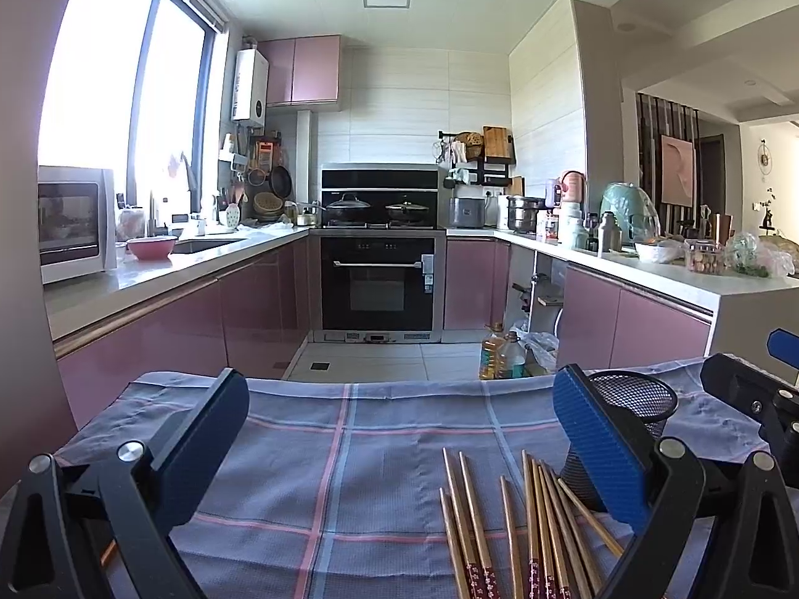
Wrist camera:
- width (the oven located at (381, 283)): 83.0 cm
